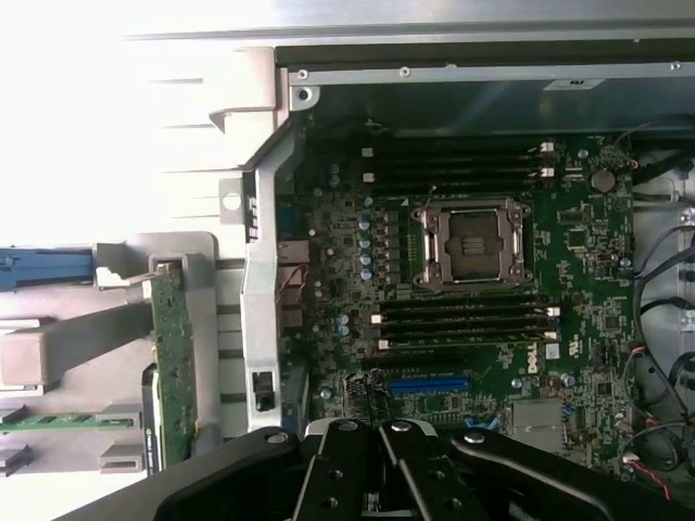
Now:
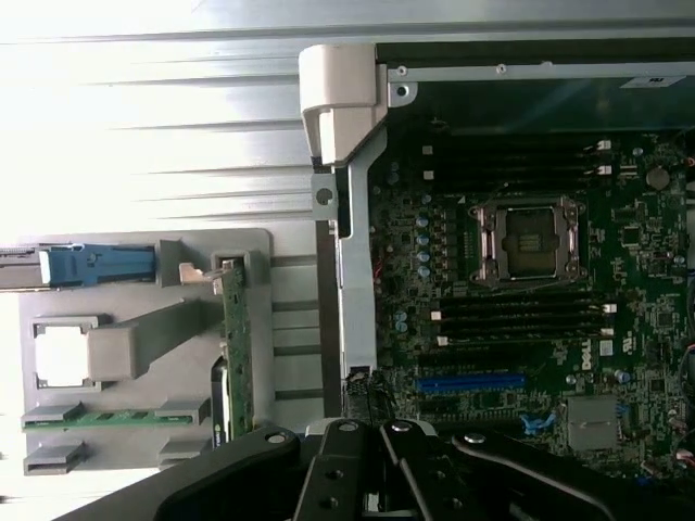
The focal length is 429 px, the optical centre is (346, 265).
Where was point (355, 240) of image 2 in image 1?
[263, 244]
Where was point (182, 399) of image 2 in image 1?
[126, 402]
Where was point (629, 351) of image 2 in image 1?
[575, 354]
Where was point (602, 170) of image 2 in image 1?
[544, 173]
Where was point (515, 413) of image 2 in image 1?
[460, 416]
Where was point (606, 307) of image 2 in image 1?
[549, 310]
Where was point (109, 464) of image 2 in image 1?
[52, 467]
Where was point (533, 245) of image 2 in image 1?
[477, 248]
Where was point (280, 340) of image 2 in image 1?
[226, 342]
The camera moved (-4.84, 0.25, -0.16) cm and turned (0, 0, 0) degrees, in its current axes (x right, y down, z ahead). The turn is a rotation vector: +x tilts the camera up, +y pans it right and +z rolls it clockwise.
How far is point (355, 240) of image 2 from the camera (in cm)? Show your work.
In image 1: (263, 244)
Lens distortion: small
Without the rotation = (263, 244) rotated by (0, 0, 0) degrees = (263, 244)
Disparity in x = 263 - 355 = -92 px
Pixels from centre = 263 - 346 = -83 px
Depth = (focal length · move right - pixels from centre · move ahead) / disparity = (429 · (-4.84) - (-83) · (-0.16)) / (-92) = (-2076.36 - 13.28) / (-92) = -2089.64 / (-92) = 22.7 cm
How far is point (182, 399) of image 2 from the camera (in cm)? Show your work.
In image 1: (126, 402)
Lens distortion: small
Without the rotation = (126, 402) rotated by (0, 0, 0) degrees = (126, 402)
Disparity in x = 126 - 182 = -56 px
Pixels from centre = 126 - 346 = -220 px
Depth = (focal length · move right - pixels from centre · move ahead) / disparity = (429 · (-4.84) - (-220) · (-0.16)) / (-56) = (-2076.36 - 35.2) / (-56) = -2111.56 / (-56) = 37.7 cm
